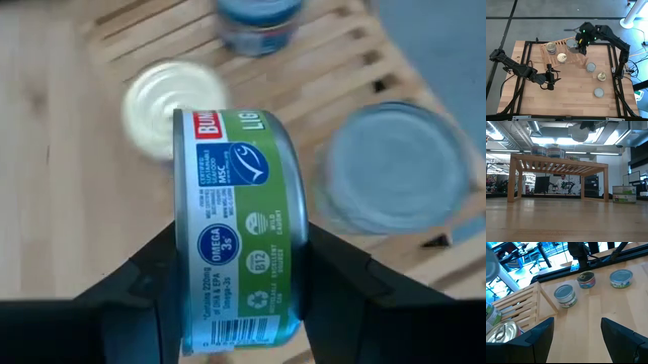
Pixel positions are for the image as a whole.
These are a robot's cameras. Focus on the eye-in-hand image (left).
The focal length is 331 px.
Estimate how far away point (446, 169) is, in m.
0.18
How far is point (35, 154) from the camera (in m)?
0.48
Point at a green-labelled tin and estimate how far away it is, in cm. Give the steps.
Position in the image: (238, 248)
Edge pixels: (177, 232), (306, 226)
Apparent size = √((306 − 177)² + (232 − 226)²) = 129 px
Actual size ≈ 3.3 cm
Depth = focal length × actual size ÷ apparent size = 331 × 3.3 ÷ 129 = 8.5 cm
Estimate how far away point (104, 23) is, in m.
0.33
